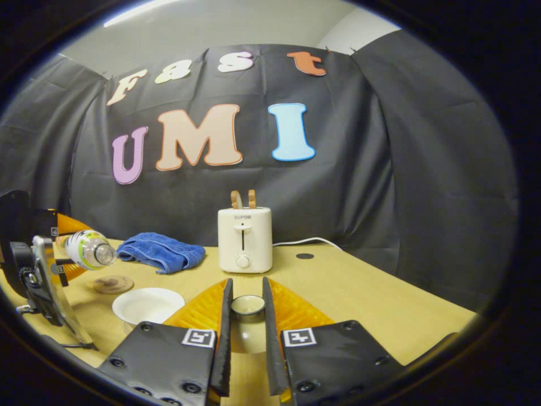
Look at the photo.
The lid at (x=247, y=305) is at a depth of 11.1 centimeters.
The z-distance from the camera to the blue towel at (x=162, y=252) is 39.4 centimeters.
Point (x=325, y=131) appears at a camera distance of 71.7 centimeters.
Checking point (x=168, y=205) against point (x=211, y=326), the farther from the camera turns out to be point (x=168, y=205).
